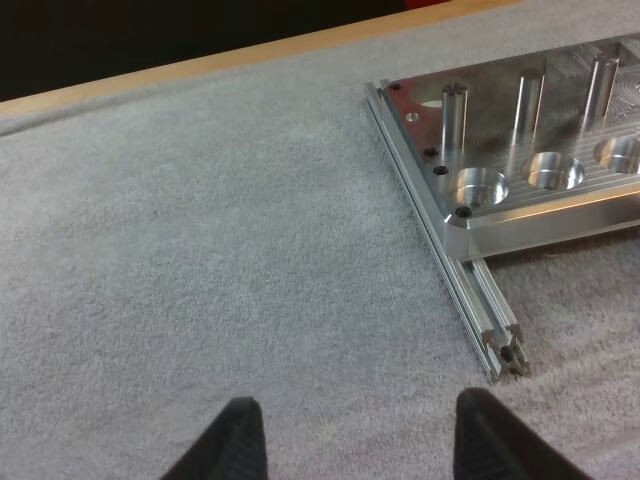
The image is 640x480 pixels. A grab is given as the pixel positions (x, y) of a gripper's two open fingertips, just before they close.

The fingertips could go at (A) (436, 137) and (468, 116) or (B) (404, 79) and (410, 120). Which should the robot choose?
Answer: A

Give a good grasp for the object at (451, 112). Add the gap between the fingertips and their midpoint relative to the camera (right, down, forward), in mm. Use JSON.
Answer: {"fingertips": [[425, 126], [480, 126]], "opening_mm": 39, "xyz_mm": [86, -89, 436]}

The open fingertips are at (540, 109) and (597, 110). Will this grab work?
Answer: No

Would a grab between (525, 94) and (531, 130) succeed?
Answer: Yes

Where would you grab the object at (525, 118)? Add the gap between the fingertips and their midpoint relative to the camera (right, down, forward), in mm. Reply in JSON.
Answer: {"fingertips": [[499, 109], [554, 113]], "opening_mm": 38, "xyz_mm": [139, -100, 438]}

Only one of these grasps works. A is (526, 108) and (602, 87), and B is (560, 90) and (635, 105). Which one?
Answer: B

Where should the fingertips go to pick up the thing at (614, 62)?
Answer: [[587, 75], [613, 118]]

